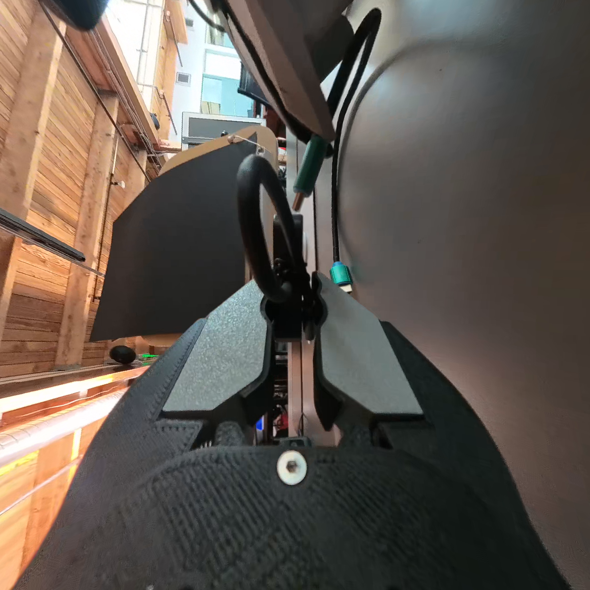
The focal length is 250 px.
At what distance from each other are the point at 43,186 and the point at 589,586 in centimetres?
476.5

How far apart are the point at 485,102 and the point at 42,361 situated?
466.3cm

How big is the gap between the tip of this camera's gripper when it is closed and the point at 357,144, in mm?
177

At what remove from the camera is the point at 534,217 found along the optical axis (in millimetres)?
91

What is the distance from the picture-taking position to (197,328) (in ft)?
0.297

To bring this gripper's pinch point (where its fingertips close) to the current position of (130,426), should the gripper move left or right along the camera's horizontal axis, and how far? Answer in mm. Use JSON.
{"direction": "left", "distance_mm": 40}

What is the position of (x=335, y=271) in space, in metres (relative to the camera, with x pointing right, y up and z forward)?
(0.042, 0.024, 0.257)

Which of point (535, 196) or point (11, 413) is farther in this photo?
point (11, 413)

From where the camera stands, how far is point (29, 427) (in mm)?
2157

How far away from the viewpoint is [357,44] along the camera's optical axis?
0.139m

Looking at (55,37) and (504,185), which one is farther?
(55,37)

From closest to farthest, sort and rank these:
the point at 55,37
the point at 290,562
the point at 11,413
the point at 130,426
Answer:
the point at 290,562
the point at 130,426
the point at 11,413
the point at 55,37

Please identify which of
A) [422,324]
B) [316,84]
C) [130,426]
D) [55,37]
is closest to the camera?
[130,426]

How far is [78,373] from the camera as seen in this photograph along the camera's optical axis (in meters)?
3.079

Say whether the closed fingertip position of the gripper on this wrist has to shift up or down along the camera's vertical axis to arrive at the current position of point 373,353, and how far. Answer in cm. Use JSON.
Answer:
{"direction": "down", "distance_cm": 3.4}

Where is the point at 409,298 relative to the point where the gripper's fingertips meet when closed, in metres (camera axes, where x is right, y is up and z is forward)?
(0.075, -0.017, 0.010)

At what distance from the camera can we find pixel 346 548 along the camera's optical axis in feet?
0.132

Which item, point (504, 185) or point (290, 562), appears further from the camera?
point (504, 185)

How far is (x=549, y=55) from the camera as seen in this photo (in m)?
0.088

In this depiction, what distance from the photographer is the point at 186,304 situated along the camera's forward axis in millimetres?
352

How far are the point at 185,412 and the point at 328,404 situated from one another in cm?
3.9

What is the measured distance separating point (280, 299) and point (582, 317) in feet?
0.318

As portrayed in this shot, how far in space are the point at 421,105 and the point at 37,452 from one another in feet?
16.196

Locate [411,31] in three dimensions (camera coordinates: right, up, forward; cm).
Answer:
(7.8, 17.7, 16.6)

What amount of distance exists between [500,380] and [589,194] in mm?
72

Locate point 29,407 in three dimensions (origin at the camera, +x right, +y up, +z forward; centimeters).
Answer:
(-288.3, -121.9, 268.6)

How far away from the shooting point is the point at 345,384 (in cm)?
7.1
